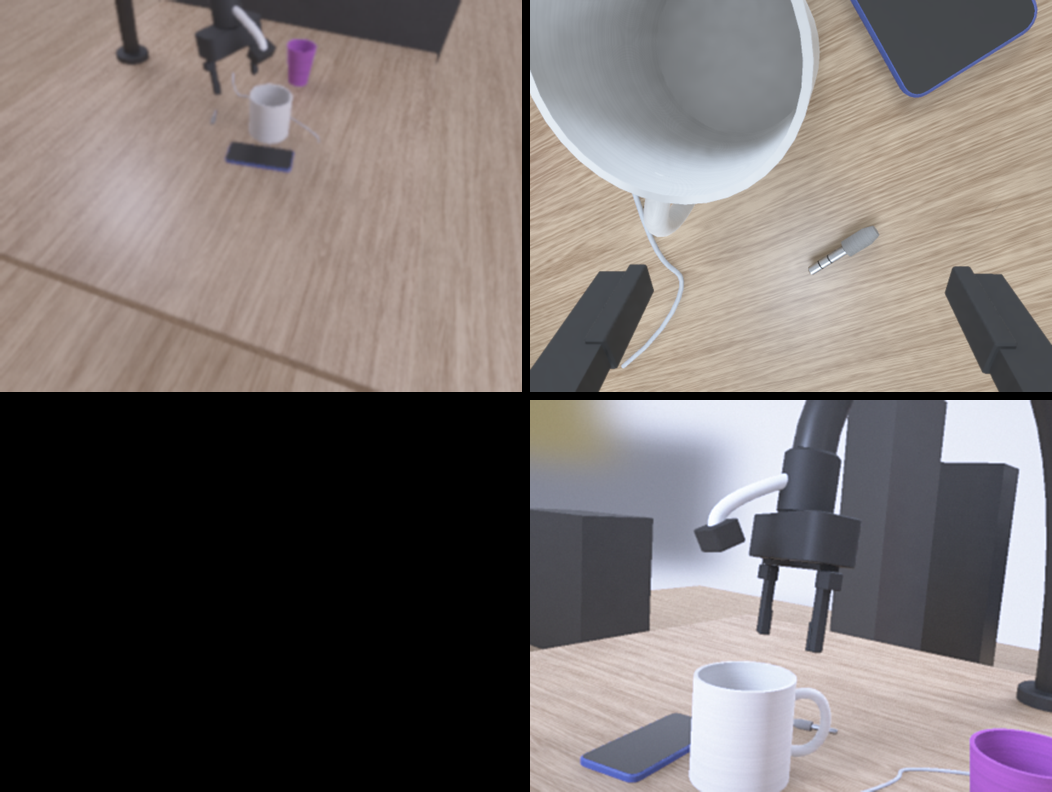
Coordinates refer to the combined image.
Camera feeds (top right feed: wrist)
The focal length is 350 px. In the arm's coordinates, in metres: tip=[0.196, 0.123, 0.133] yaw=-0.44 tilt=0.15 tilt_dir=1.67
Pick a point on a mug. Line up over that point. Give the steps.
Mug: at (674, 92)
Going straight down, the gripper lands at: (812, 165)
Offset right in the image ≈ -0.079 m
Offset up in the image ≈ 0.043 m
Image right, in the arm's axes = (cos(yaw), sin(yaw)) = (cos(-0.44), sin(-0.44)) = (0.905, -0.426)
Image up, in the arm's axes = (-sin(yaw), cos(yaw)) = (0.426, 0.905)
Move = offset right × image right + offset up × image up = -0.079 × (0.905, -0.426) + 0.043 × (0.426, 0.905) = (-0.053, 0.073) m
New position = tip + move = (0.196, 0.123) + (-0.053, 0.073) = (0.143, 0.196) m
Distance to move = √((-0.053)² + 0.073²) = 0.090 m
Lined up already (within 0.02 m)? 0.090 ≥ 0.02, so no
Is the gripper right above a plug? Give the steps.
Plug: at (847, 248)
Going straight down, the gripper lands at: (812, 165)
Offset right in the image ≈ 0.024 m
Offset up in the image ≈ -0.051 m
Image right, in the arm's axes = (cos(yaw), sin(yaw)) = (cos(-0.44), sin(-0.44)) = (0.905, -0.426)
Image up, in the arm's axes = (-sin(yaw), cos(yaw)) = (0.426, 0.905)
Move = offset right × image right + offset up × image up = 0.024 × (0.905, -0.426) + (-0.051) × (0.426, 0.905) = (0.000, -0.056) m
New position = tip + move = (0.196, 0.123) + (0.000, -0.056) = (0.196, 0.067) m
Distance to move = √(0.000² + (-0.056)²) = 0.056 m
Lined up (within 0.02 m)? 0.056 ≥ 0.02, so no
